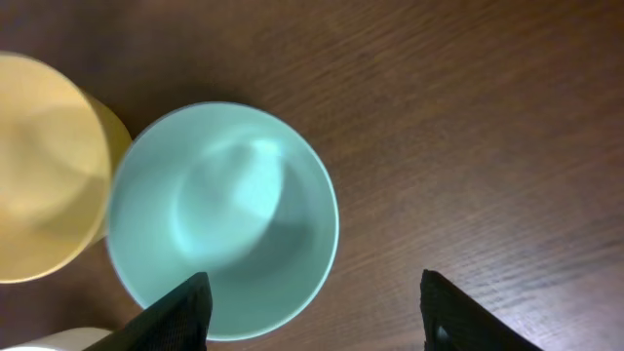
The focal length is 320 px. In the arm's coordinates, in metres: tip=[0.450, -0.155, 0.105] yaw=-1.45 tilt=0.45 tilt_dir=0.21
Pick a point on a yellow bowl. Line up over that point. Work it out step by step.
Yellow bowl: pixel (65, 140)
Going straight down, the gripper lands at: (316, 238)
Error right in the picture ≈ -0.166 m
Error up in the picture ≈ 0.057 m
Picture right, in the arm's axes = (cos(yaw), sin(yaw)) = (cos(-1.45), sin(-1.45)) = (0.121, -0.993)
Picture up, in the arm's axes = (-sin(yaw), cos(yaw)) = (0.993, 0.121)
Move = error right * picture right + error up * picture up = -0.166 * (0.121, -0.993) + 0.057 * (0.993, 0.121) = (0.037, 0.172) m
Goal = tip + move = (0.450, -0.155) + (0.037, 0.172) = (0.487, 0.017) m
Length of the move = sqrt(0.037^2 + 0.172^2) = 0.176 m
Already lined up (within 0.02 m)? 0.176 >= 0.02, so no
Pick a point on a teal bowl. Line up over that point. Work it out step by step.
Teal bowl: pixel (224, 209)
Going straight down, the gripper lands at: (316, 238)
Error right in the picture ≈ -0.060 m
Error up in the picture ≈ 0.013 m
Picture right, in the arm's axes = (cos(yaw), sin(yaw)) = (cos(-1.45), sin(-1.45)) = (0.121, -0.993)
Picture up, in the arm's axes = (-sin(yaw), cos(yaw)) = (0.993, 0.121)
Move = error right * picture right + error up * picture up = -0.060 * (0.121, -0.993) + 0.013 * (0.993, 0.121) = (0.006, 0.061) m
Goal = tip + move = (0.450, -0.155) + (0.006, 0.061) = (0.456, -0.094) m
Length of the move = sqrt(0.006^2 + 0.061^2) = 0.061 m
Already lined up (within 0.02 m)? 0.061 >= 0.02, so no
